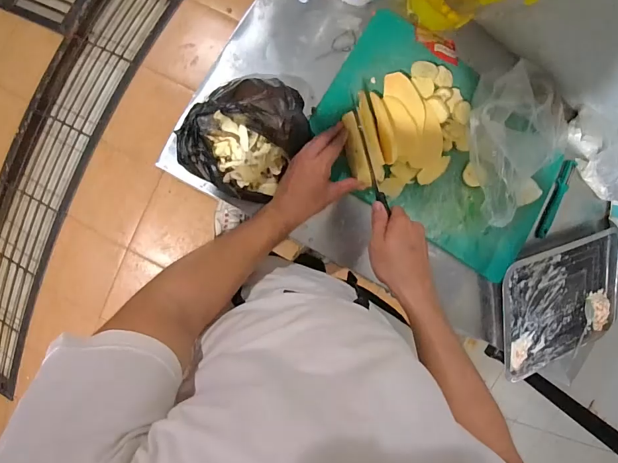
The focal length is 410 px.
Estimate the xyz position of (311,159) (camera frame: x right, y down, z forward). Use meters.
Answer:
(0.004, -0.099, 0.557)

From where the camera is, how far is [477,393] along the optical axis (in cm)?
42.4

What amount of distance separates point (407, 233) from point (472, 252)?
22.9 cm

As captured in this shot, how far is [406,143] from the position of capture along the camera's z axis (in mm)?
619

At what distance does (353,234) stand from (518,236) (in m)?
0.313

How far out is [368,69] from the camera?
1.995 ft

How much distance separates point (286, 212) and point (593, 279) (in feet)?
2.360

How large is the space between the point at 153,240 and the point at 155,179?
0.730 feet

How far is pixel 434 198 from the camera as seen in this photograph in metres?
0.655

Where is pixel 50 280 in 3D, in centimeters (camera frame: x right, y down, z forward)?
(-98.5, 17.8, 132.3)

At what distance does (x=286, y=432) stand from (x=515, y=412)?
210.6 centimetres

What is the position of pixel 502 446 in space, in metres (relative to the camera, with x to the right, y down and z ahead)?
(0.224, 0.247, 0.385)

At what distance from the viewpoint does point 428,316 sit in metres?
0.459

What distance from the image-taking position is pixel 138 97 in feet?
4.285

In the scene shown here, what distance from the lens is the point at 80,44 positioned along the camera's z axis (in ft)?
4.178

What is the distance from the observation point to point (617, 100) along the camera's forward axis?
0.533m

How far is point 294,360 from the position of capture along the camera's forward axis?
1.061 ft
